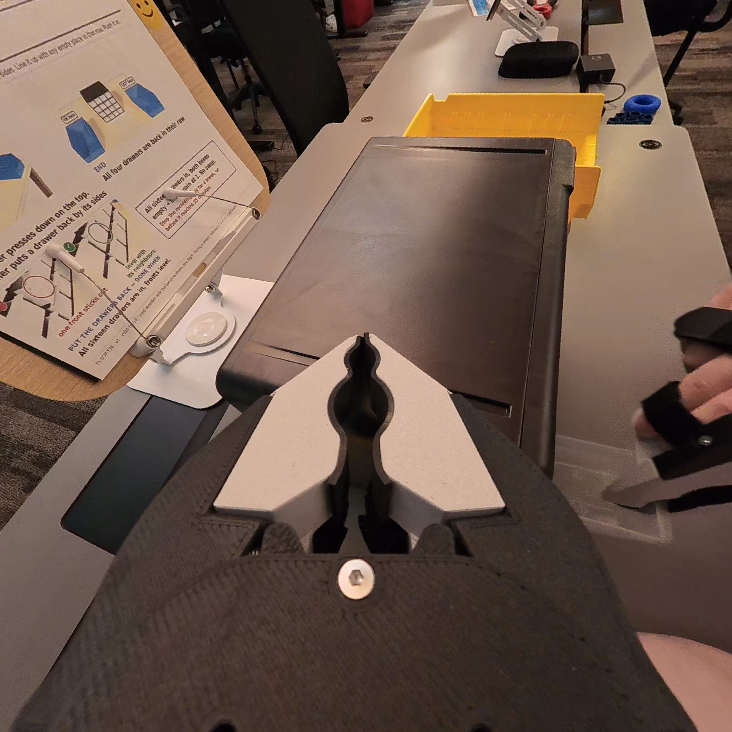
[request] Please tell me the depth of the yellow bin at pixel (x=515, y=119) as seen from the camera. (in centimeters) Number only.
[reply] 53.9
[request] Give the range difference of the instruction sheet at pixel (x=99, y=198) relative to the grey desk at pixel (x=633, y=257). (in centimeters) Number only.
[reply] -18.2
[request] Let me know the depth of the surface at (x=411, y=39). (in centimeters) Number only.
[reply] 111.7
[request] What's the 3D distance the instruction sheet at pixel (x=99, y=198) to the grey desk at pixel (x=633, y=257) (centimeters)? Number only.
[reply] 63.0
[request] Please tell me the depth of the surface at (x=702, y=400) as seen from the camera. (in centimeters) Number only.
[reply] 17.6
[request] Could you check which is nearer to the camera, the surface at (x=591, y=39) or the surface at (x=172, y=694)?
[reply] surface at (x=172, y=694)
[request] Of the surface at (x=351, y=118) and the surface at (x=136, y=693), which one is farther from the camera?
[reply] surface at (x=351, y=118)
